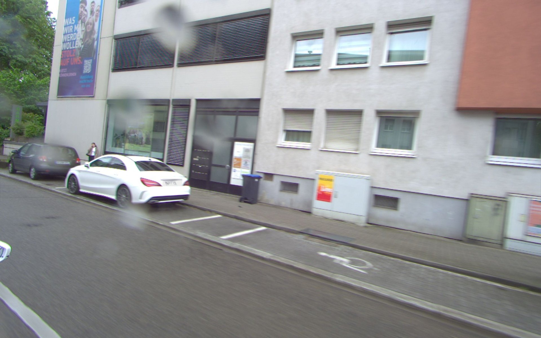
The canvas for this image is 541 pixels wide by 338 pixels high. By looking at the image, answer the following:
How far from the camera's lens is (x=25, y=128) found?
1960 cm

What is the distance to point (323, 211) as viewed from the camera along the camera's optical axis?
9142 millimetres

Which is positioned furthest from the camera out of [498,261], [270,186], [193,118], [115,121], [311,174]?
[115,121]

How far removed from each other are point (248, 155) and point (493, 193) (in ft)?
26.7

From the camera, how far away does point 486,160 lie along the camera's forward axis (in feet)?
25.3

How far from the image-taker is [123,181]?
24.8 feet

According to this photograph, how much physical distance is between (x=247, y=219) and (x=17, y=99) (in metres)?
36.0

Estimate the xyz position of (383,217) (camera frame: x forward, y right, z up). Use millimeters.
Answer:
(8874, 3579, -1256)

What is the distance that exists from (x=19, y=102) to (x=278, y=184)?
2966 cm

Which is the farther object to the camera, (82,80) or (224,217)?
(82,80)

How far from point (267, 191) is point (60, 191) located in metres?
6.95

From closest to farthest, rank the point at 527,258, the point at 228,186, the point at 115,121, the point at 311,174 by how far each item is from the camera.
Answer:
the point at 527,258 < the point at 311,174 < the point at 228,186 < the point at 115,121

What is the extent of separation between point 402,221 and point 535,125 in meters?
4.33

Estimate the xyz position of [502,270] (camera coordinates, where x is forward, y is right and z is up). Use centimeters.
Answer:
(531, 441, -173)

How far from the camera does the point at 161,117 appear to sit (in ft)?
59.5

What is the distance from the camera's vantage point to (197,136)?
502 inches

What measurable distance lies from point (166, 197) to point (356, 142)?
248 inches

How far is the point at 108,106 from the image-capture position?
15.7 m

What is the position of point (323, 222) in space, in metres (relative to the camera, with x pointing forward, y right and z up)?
(8.23, 1.54, -1.32)

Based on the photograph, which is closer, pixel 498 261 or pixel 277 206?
pixel 498 261

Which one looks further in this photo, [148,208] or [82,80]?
[82,80]

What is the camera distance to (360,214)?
28.4 feet

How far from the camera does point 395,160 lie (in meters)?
8.76
